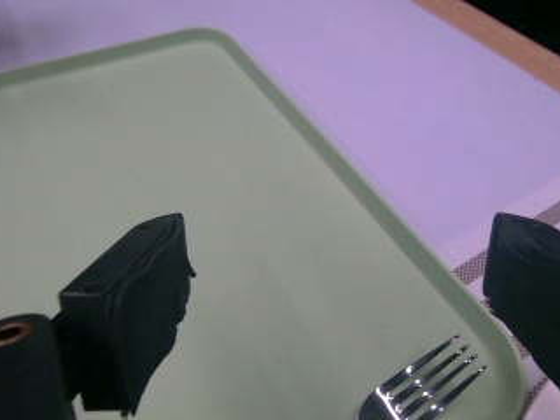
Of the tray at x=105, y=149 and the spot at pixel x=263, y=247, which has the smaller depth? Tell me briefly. The spot at pixel x=263, y=247 is closer.
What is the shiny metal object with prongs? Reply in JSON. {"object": "fork"}
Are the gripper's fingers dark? Yes, they are dark.
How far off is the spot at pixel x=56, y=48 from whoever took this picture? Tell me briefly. Estimated at 358 mm.
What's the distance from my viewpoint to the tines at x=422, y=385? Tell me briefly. That's 177 mm.
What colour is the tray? The tray is pale green.
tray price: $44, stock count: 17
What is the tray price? The tray price is $44.
